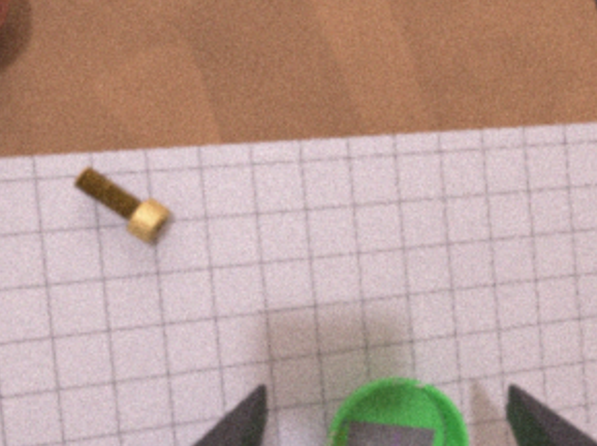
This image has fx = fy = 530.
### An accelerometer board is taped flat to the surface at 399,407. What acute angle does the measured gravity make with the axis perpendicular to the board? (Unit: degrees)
0 deg

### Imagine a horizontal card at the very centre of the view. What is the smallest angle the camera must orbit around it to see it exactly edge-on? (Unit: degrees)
85 deg

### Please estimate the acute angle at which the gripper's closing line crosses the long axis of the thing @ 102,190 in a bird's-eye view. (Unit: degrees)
35 deg

